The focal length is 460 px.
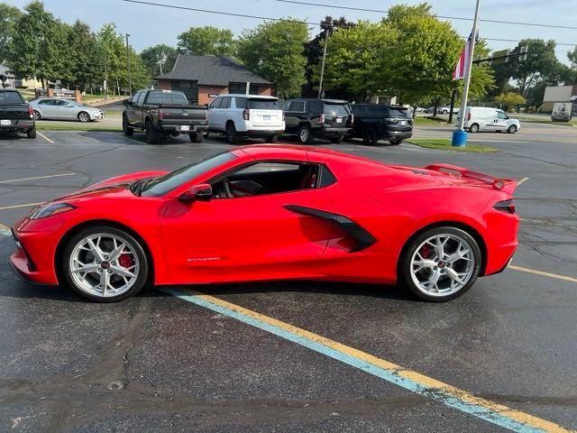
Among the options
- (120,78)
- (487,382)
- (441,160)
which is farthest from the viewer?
(120,78)

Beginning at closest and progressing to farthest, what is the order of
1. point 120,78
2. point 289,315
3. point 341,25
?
1. point 289,315
2. point 341,25
3. point 120,78

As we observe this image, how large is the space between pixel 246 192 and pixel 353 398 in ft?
6.59

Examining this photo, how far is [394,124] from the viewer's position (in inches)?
834

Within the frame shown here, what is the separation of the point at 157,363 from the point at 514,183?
3.71 meters

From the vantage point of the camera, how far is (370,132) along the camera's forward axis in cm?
2173

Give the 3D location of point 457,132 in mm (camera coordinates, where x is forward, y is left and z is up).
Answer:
(21562, -7898, 3939)

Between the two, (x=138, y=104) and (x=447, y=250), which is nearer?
(x=447, y=250)

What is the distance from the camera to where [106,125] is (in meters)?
26.6

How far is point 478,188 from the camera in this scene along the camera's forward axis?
422cm

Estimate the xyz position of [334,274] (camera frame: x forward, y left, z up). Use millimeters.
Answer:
(4051, -400, -510)

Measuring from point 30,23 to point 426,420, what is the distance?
66305mm

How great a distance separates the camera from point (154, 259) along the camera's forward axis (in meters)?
3.81

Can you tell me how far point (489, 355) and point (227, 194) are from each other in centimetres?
239

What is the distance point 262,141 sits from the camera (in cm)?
2031

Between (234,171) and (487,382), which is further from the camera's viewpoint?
(234,171)

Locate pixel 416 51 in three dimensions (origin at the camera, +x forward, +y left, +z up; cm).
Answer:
(4012, -1109, 1431)

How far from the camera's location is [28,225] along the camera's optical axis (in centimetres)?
383

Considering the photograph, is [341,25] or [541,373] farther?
[341,25]

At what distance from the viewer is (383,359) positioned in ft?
10.4

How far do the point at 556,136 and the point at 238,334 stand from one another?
37203 millimetres

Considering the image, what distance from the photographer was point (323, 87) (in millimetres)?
55406

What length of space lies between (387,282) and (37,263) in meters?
2.96
